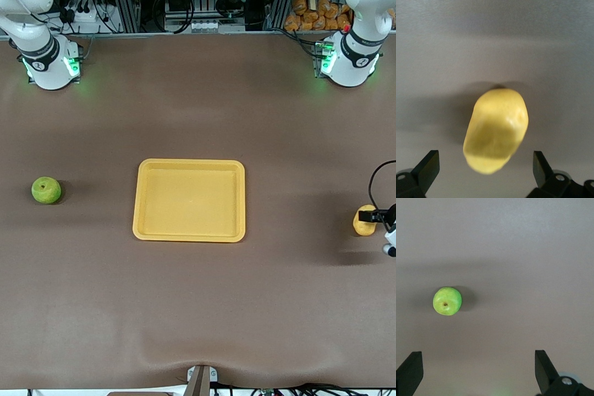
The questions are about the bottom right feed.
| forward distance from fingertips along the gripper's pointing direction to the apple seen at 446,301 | 0.364 m |
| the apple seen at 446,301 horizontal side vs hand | left |
